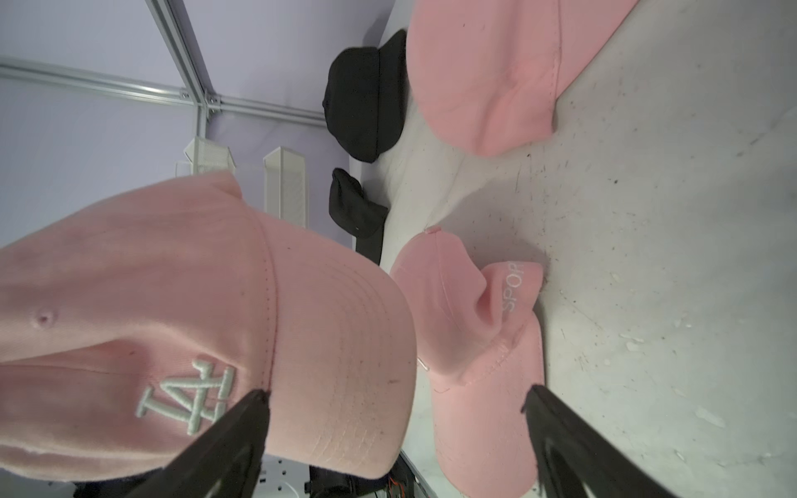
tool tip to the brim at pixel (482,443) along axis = 8.3 cm
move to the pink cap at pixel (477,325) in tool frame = right 5.6 cm, down 4.4 cm, forward 8.5 cm
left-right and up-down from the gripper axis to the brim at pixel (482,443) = right 7.7 cm, down 16.5 cm
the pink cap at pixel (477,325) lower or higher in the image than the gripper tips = higher
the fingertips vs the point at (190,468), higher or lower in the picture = higher
